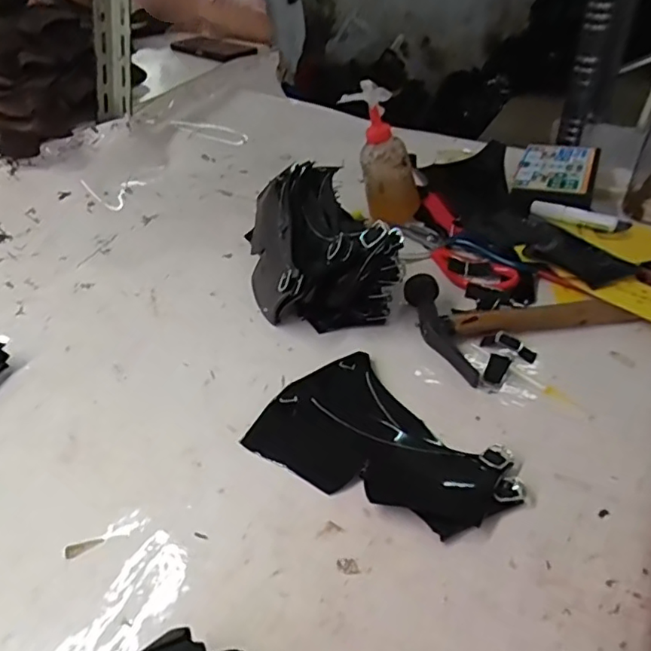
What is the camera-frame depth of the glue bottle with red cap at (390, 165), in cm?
70.2
